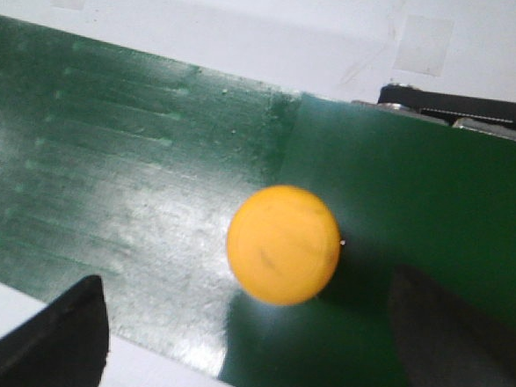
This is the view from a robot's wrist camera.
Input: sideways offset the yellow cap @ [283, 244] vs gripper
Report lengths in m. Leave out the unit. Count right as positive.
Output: +0.010
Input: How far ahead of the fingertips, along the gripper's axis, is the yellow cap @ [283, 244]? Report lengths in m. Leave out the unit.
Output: 0.035
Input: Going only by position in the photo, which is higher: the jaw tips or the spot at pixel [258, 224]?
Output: the spot at pixel [258, 224]
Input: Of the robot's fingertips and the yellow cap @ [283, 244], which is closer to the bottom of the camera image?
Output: the robot's fingertips
